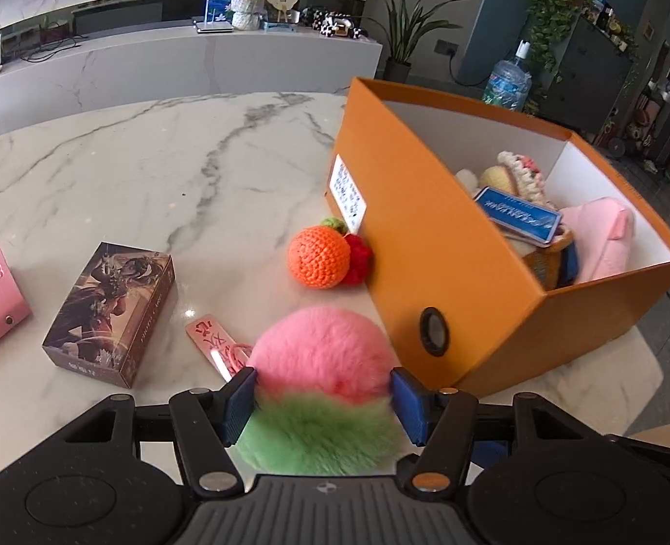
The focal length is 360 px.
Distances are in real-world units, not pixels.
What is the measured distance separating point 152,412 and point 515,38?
108.69 inches

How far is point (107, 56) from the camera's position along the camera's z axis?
0.997 meters

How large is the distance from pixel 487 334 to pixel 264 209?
8.46 inches

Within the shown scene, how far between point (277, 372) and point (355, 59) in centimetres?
167.8

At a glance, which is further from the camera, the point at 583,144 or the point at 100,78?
the point at 100,78

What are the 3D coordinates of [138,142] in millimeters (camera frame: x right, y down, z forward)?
(-217, -147, 345)

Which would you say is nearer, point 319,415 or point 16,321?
point 319,415

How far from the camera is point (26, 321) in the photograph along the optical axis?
0.595 feet

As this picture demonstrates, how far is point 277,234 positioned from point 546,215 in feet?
0.657

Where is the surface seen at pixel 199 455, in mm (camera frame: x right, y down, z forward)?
(-29, 39, 66)

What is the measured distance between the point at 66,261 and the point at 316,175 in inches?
9.57

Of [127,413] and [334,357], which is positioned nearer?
[127,413]

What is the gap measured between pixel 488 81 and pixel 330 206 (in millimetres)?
2200

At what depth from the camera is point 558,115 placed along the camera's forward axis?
7.048ft

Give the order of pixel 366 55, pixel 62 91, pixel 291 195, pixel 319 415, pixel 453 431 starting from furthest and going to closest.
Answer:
pixel 366 55 → pixel 62 91 → pixel 291 195 → pixel 319 415 → pixel 453 431

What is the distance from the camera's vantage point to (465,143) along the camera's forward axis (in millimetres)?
319

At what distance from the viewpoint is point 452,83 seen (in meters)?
2.067

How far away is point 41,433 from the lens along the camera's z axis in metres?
0.140

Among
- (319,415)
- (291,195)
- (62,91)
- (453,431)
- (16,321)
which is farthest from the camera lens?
(62,91)

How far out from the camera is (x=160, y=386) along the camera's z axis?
18.3 cm

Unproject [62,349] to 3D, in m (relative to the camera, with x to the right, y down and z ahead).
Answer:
(-0.150, 0.041, 0.156)

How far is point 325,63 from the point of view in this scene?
56.22 inches

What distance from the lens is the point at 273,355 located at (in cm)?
13.7
